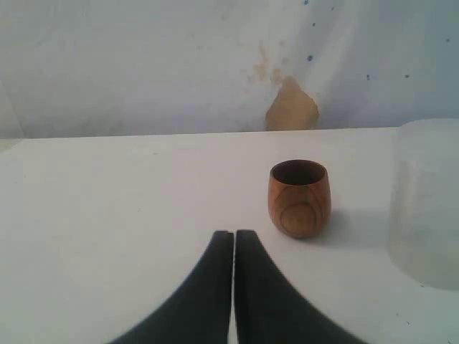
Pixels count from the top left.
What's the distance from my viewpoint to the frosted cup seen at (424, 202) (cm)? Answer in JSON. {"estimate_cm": 46}
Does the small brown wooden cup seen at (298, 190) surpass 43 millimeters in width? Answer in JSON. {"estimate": true}
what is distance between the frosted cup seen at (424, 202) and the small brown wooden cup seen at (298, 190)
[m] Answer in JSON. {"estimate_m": 0.19}
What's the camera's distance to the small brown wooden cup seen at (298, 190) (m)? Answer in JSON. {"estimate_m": 0.39}
